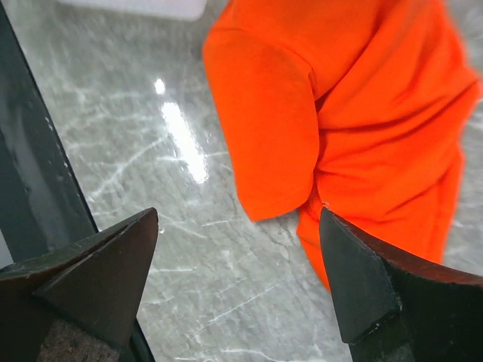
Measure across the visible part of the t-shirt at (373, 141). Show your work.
Real size ≈ 21.3 cm
Opposite edges: (226, 141), (459, 141)
Size in pixels = 459 - 226 = 233 px
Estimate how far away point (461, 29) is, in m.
0.30
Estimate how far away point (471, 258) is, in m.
0.29
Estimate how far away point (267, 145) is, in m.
0.27
